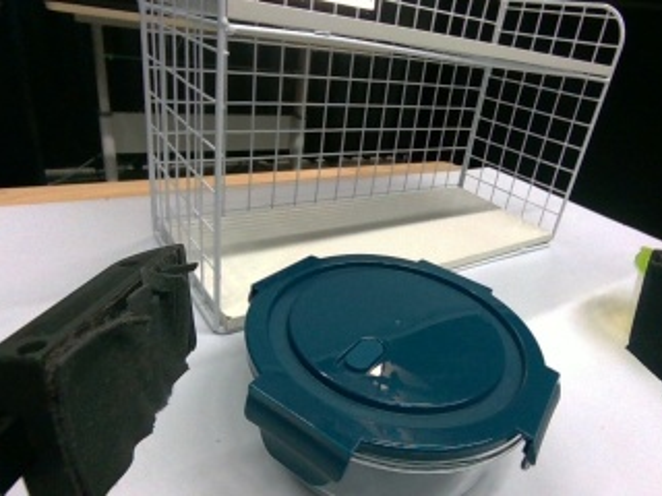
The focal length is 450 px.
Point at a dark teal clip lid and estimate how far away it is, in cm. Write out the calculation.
Position in the image: (398, 362)
Edge pixels: (253, 375), (557, 375)
Apparent size = 557 - 253 = 304 px
Physical size ~ 14.0 cm
Distance from the camera = focal length * physical size / apparent size = 450 * 14.0 / 304 = 20.7 cm
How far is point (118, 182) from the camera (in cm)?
52.5
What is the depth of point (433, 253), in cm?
43.2
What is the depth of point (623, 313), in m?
0.412
